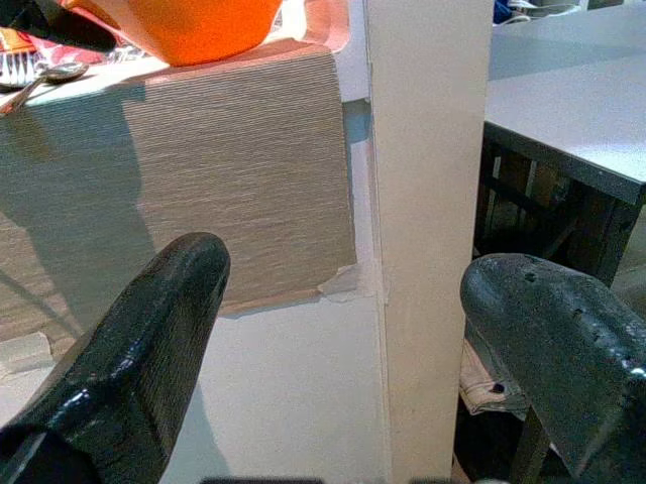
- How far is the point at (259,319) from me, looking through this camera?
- 15.7 inches
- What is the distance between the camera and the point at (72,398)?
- 2.1 inches
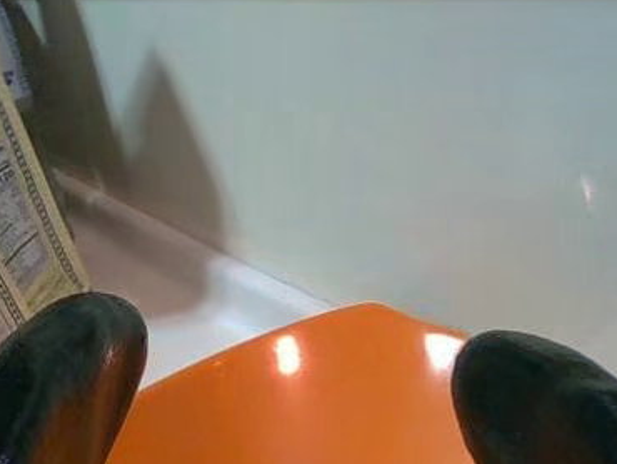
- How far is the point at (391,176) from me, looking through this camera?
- 10.8 inches
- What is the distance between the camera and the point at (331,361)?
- 10.5 inches
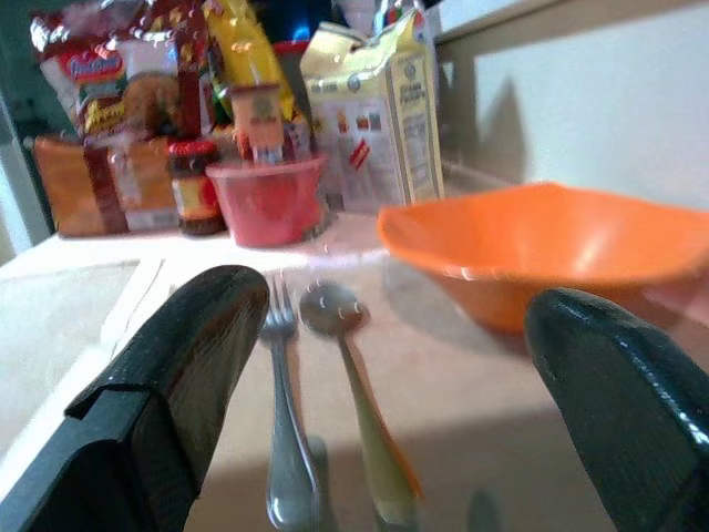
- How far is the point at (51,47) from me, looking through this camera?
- 20.7 inches
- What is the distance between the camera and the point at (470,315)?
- 11.3 inches
